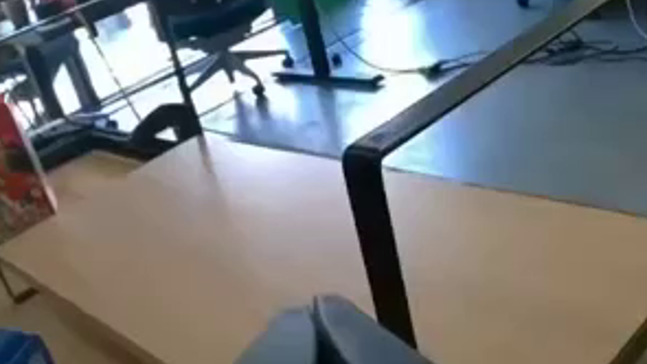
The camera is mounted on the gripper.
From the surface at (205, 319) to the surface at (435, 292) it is 11.5 centimetres.
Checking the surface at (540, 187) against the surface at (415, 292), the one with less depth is the surface at (415, 292).
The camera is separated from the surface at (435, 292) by 33.1 centimetres.
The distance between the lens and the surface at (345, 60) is 391.9 centimetres.
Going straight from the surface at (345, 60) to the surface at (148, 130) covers 327.2 centimetres.
